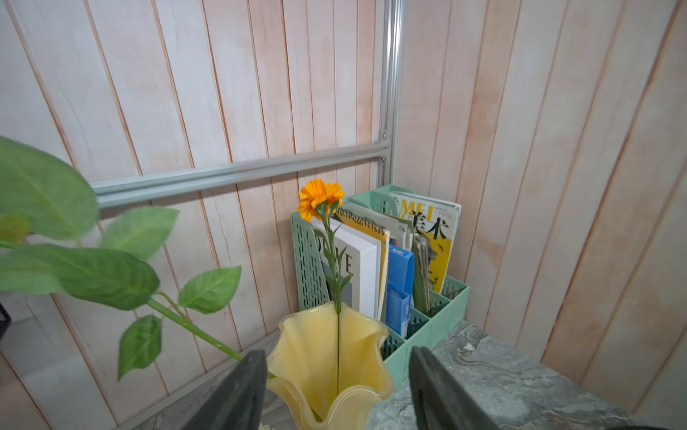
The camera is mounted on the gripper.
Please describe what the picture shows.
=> A robot's gripper is near a pale yellow vase with an orange flower in it, on a grey marbled surface, with a leafy green stem at the left, a green holder of books behind, and pinkish wood-plank walls around a metal frame.
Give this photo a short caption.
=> A single orange bloom stands in a wavy yellow vase in front of a green book holder.
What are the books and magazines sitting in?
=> They are in a pale green holder in the corner, behind the vase.
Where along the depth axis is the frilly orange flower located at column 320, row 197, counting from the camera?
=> It's 28.7 centimeters away.
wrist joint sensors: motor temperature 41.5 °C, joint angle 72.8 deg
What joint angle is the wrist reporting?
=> The wrist joint angle is 72.8 degrees.
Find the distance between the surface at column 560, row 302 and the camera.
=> Close to 49.6 centimeters.
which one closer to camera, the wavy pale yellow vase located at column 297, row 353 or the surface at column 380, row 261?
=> The wavy pale yellow vase located at column 297, row 353 is closer.
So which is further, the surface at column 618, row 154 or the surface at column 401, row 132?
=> Looks like the surface at column 401, row 132.
